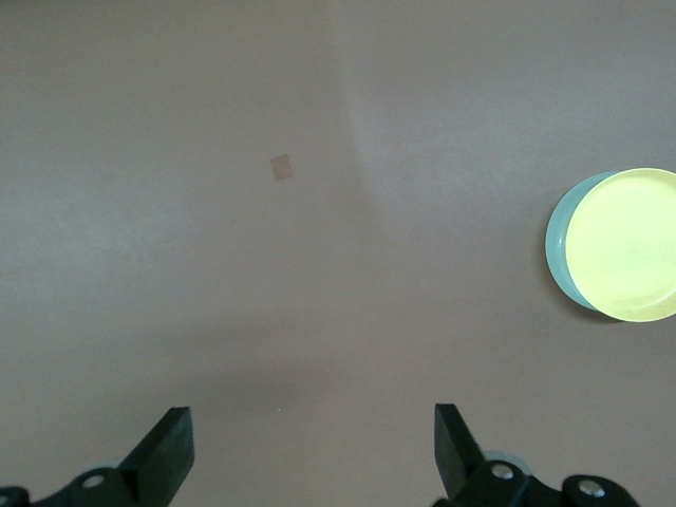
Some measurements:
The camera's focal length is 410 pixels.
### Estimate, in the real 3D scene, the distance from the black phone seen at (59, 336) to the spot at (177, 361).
no black phone in view

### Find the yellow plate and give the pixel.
(628, 245)

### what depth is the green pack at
no green pack in this image

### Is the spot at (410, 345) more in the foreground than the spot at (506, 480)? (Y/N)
N

